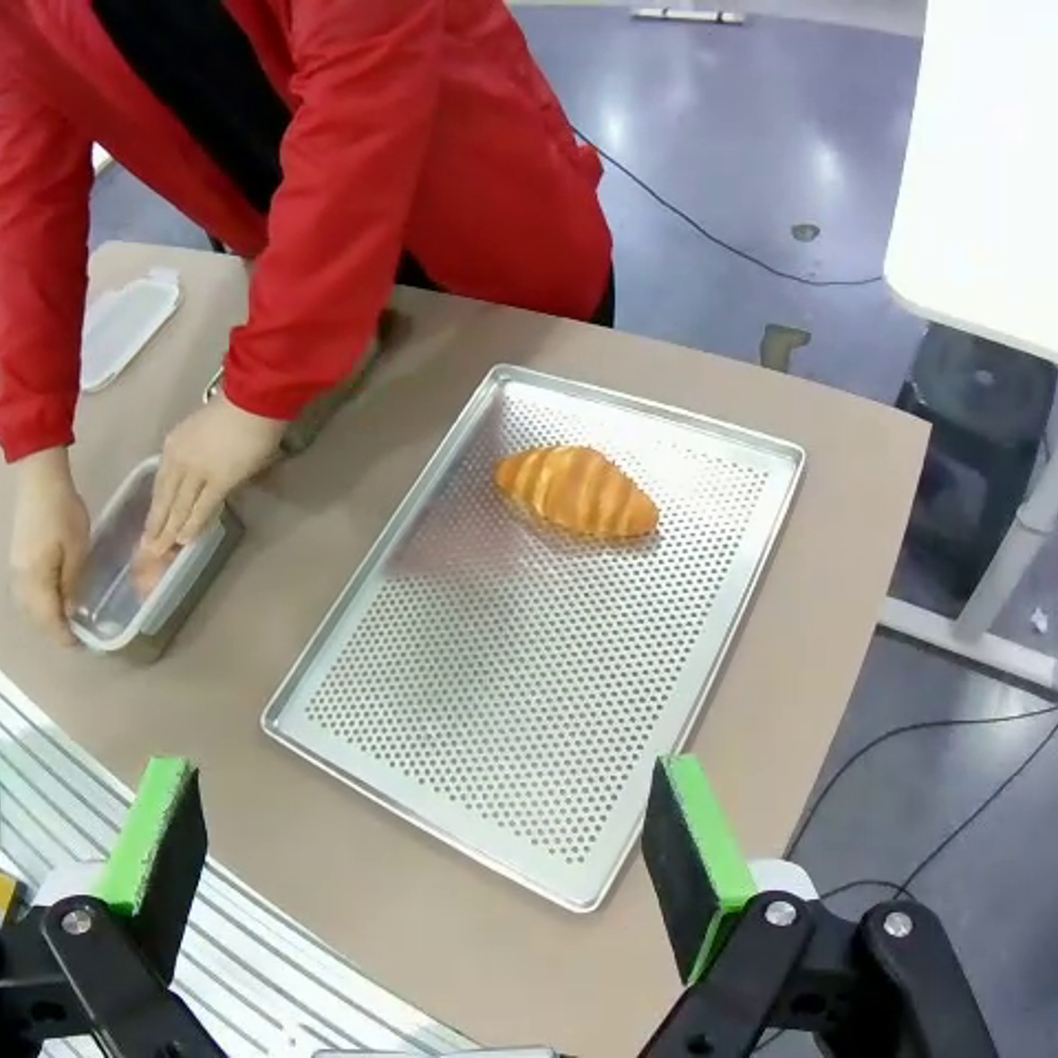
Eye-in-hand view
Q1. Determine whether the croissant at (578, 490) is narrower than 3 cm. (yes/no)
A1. no

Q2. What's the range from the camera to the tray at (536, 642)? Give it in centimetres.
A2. 61.2

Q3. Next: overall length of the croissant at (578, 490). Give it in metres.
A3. 0.120

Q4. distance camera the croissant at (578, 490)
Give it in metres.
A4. 0.618

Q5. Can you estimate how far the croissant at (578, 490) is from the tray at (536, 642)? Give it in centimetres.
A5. 12.3

